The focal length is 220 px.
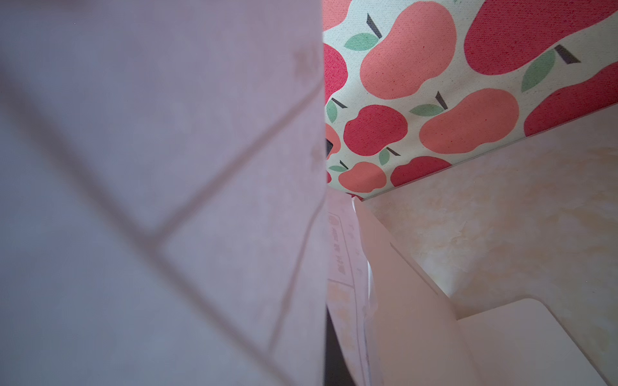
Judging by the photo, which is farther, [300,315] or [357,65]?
[357,65]

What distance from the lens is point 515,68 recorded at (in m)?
0.373

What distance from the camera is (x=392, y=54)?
431mm

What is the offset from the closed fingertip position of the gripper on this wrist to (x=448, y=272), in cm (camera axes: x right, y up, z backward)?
(27.2, -10.9, -33.3)

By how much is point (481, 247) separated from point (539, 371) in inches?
6.73

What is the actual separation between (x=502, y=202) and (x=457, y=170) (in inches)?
5.28

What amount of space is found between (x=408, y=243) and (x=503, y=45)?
403mm

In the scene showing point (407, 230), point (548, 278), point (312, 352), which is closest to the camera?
point (312, 352)

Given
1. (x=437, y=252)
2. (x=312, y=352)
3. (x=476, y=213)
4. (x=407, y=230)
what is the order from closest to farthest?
(x=312, y=352) → (x=476, y=213) → (x=437, y=252) → (x=407, y=230)

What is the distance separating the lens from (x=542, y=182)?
367 mm

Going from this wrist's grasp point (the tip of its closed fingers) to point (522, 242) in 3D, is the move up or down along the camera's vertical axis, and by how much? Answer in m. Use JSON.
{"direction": "down", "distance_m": 0.035}

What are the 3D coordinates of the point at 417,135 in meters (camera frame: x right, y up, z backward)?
(0.272, 0.120, -0.548)

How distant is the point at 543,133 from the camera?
0.404 m

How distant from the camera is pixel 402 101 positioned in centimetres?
49.5

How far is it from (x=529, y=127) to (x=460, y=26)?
9.73 inches

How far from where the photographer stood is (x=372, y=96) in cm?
51.3

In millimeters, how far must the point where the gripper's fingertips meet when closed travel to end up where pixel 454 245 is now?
459

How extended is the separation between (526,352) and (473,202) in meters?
0.246

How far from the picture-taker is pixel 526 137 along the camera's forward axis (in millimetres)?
441

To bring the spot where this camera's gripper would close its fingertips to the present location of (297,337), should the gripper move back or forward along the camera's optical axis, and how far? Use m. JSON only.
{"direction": "back", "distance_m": 0.022}

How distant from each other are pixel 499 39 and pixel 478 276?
14.78 inches

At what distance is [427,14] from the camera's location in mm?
364

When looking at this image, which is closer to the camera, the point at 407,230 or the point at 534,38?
the point at 534,38

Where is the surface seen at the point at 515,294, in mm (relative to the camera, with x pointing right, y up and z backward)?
(313, -154, -329)

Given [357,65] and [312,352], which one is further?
[357,65]

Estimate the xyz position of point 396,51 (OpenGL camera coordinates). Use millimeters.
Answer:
(168, 247, -424)

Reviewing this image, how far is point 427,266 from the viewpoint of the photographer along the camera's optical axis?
1.543ft
